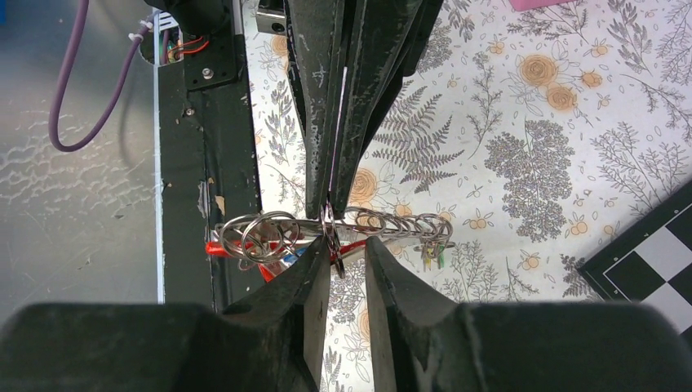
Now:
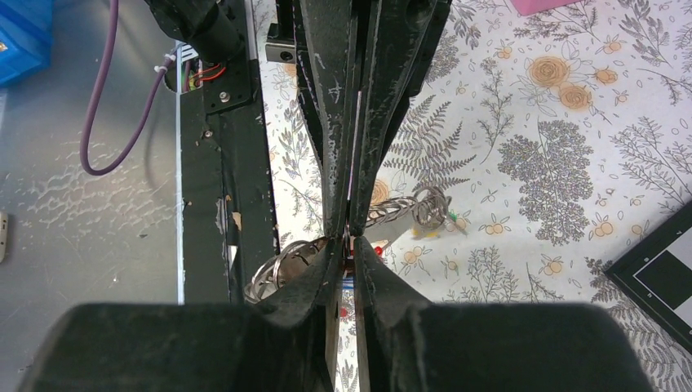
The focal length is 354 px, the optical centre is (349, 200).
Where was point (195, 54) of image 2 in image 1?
[174, 23]
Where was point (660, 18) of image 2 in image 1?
[645, 25]
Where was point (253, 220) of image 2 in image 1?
[237, 204]
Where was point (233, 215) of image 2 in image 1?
[217, 199]
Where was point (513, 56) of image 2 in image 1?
[505, 52]
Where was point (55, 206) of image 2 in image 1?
[17, 180]
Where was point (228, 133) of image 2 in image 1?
[211, 112]
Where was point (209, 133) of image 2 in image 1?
[190, 111]
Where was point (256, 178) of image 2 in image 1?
[241, 162]
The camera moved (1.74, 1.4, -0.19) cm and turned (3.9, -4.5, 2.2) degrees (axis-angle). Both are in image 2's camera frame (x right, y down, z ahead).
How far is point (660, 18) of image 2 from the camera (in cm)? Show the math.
In image 1: (645, 25)
Lens distortion: small
Without the rotation = (645, 25) rotated by (-3.9, 4.5, -2.2) degrees = (678, 31)
Shift in x = 678 − 660 = 18 px
Pixels from centre = 678 − 349 = 329 px
Depth = (focal length × move right − pixels from centre × move ahead) ÷ shift = (354 × 1.74 − 329 × (-0.19)) ÷ 18 = (615.96 − (-62.51)) ÷ 18 = 678.47 ÷ 18 = 37.7 cm
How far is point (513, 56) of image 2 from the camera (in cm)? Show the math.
In image 1: (505, 52)
Lens distortion: small
Without the rotation = (505, 52) rotated by (-3.9, 4.5, -2.2) degrees = (529, 68)
Shift in x = 529 − 513 = 16 px
Pixels from centre = 529 − 349 = 180 px
Depth = (focal length × move right − pixels from centre × move ahead) ÷ shift = (354 × 1.74 − 180 × (-0.19)) ÷ 16 = (615.96 − (-34.2)) ÷ 16 = 650.16 ÷ 16 = 40.6 cm
